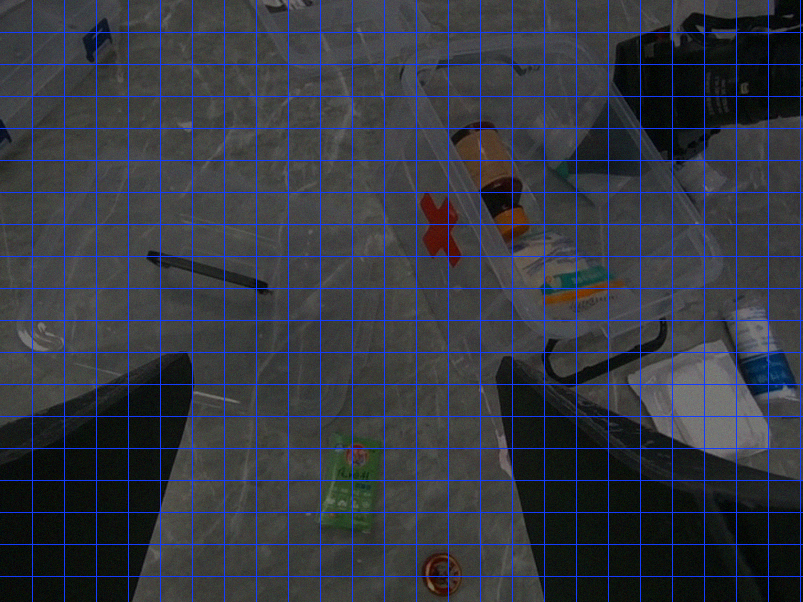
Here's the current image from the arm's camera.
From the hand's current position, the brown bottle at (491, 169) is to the right.
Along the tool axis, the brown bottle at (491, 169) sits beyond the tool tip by 11 in.
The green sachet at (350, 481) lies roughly 9 in from the fingertips.
